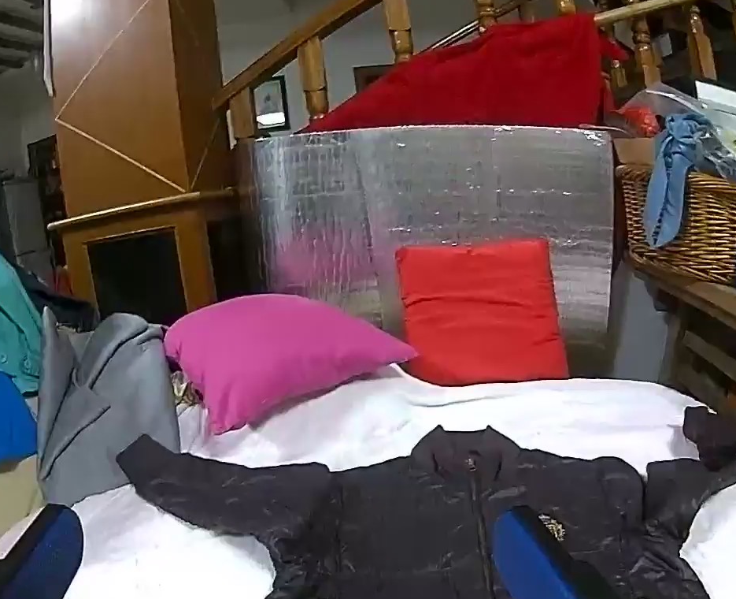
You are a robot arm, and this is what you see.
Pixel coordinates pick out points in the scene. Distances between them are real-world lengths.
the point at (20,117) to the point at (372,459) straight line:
5411 mm
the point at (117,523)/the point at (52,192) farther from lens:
the point at (52,192)
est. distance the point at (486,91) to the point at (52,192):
4922 mm
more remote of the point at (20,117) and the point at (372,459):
the point at (20,117)
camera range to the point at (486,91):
1177 mm
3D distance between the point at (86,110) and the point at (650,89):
1300 mm
